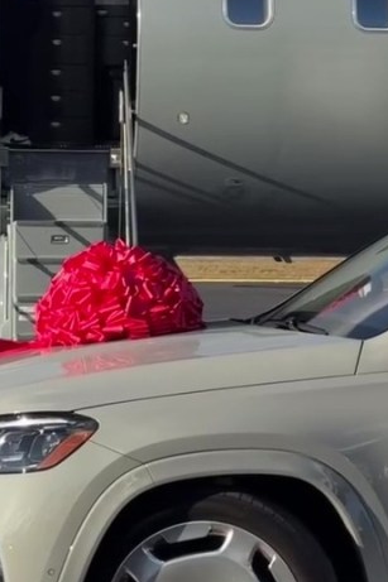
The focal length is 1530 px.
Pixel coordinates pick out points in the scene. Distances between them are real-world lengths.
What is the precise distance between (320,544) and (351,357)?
59 cm

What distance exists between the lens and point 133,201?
1100 cm

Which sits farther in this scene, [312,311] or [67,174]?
[67,174]

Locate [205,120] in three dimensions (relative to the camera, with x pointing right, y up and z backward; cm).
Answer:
(8, 125, -1120)

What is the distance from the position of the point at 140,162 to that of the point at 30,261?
1.28 m

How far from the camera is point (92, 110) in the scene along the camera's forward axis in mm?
12024

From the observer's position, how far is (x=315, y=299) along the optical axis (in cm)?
589

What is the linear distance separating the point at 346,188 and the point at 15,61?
275cm

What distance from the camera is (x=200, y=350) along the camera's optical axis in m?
5.01

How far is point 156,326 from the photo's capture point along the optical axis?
5.68 m

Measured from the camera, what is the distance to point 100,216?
11086 mm

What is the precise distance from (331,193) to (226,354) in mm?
6998

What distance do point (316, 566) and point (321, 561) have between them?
0.02m

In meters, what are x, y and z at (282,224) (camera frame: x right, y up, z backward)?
(0.69, 0.53, -12.00)

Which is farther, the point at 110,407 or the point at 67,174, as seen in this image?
the point at 67,174

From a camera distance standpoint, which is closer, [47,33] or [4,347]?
[4,347]

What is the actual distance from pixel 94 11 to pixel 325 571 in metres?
7.88

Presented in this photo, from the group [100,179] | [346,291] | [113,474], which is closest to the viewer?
[113,474]

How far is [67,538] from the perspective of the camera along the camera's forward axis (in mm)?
4534

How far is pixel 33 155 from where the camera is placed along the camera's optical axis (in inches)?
448

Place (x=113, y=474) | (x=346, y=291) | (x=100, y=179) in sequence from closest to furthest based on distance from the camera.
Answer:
(x=113, y=474)
(x=346, y=291)
(x=100, y=179)

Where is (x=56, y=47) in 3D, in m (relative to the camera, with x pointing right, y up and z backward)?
(-1.06, 1.87, -11.81)

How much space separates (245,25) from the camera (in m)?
11.1
